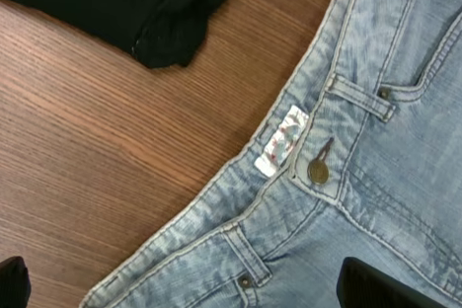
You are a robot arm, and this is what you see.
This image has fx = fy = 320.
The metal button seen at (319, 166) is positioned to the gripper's right.
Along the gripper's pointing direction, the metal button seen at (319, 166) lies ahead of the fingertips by 134 millimetres.
